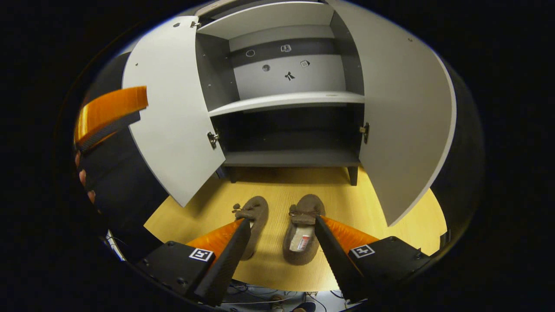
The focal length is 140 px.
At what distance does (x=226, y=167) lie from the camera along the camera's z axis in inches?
21.42

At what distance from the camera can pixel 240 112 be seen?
0.61 meters

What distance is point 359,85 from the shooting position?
31.6 cm

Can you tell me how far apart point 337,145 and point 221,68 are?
0.59 meters

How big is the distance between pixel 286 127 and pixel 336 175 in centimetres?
34.6

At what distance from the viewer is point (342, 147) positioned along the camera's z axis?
44.9 centimetres

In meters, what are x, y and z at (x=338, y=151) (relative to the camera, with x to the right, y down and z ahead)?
(0.201, -0.031, 0.432)

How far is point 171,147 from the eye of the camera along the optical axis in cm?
26.7

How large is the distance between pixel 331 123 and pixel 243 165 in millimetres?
441

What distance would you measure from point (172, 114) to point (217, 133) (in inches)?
8.00

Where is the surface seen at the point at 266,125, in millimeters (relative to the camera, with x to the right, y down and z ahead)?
(-62, -191, 670)

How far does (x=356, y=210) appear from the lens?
343 millimetres

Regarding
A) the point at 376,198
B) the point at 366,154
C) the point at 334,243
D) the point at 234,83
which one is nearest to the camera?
the point at 334,243

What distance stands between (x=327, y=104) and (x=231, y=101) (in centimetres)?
42.4

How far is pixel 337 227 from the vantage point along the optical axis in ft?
0.36

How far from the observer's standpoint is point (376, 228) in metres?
0.27

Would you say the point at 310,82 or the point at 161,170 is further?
the point at 310,82

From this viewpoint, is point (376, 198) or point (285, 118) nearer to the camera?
point (376, 198)

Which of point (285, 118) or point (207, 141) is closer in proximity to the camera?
point (207, 141)

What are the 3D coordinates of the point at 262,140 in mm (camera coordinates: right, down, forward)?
(-71, -95, 598)

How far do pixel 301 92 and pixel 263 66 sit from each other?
0.724 ft

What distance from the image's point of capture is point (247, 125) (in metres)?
0.68

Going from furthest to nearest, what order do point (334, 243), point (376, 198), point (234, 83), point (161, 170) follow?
1. point (234, 83)
2. point (376, 198)
3. point (161, 170)
4. point (334, 243)
